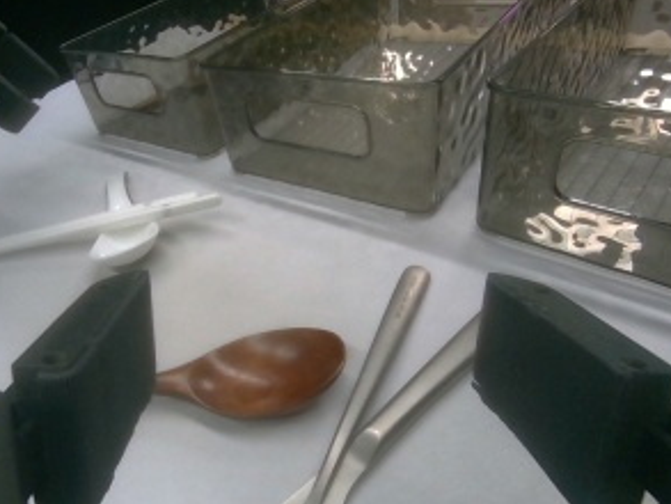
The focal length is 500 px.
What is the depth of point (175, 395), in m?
0.208
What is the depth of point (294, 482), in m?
0.179
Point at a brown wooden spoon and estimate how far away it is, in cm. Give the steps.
Pixel: (257, 379)
Opposite edges: (246, 338), (256, 418)
Apparent size = sqrt((256 - 246)^2 + (418 - 338)^2) = 81 px
Real size: about 3.3 cm
Depth = focal length * real size / apparent size = 500 * 3.3 / 81 = 20.4 cm
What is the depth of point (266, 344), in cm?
20.4
